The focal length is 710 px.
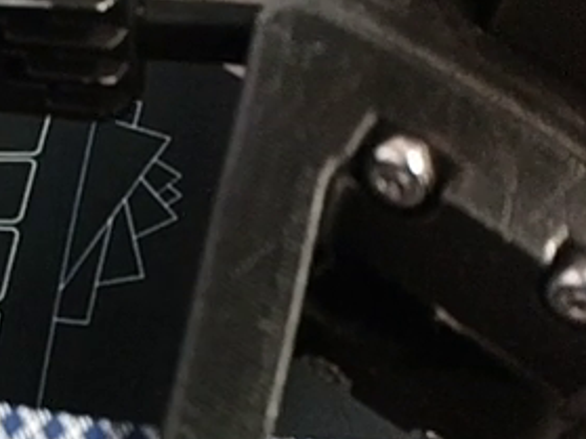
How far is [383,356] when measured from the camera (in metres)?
0.092

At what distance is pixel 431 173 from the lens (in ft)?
0.224

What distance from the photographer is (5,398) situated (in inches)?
8.09

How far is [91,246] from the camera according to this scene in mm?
247

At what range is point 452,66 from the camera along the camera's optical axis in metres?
0.070

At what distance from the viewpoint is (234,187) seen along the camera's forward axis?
6.7 centimetres

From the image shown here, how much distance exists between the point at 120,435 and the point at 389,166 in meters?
0.037

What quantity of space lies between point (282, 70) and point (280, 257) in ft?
0.061

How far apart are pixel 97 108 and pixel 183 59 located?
1.6cm

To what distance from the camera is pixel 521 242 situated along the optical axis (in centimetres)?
6.5

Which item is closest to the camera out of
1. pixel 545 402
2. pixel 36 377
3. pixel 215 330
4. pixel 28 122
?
pixel 215 330

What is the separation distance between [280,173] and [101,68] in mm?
48

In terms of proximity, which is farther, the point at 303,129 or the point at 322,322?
the point at 322,322

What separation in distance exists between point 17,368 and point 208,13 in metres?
0.155

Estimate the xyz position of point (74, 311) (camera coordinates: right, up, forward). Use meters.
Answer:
(-0.074, -0.030, 0.229)

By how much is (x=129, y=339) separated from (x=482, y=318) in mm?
171

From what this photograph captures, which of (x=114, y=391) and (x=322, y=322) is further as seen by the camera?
(x=114, y=391)

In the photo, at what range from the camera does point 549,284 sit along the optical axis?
0.219 ft

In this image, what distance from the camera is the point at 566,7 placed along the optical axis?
0.220 feet

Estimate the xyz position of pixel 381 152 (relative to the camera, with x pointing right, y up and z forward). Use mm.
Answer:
(9, 7, 68)

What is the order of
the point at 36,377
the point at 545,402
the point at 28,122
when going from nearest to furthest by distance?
the point at 545,402
the point at 36,377
the point at 28,122

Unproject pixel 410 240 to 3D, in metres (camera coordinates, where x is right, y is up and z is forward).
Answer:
(0.012, -0.002, 0.073)

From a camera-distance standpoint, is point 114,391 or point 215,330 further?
point 114,391
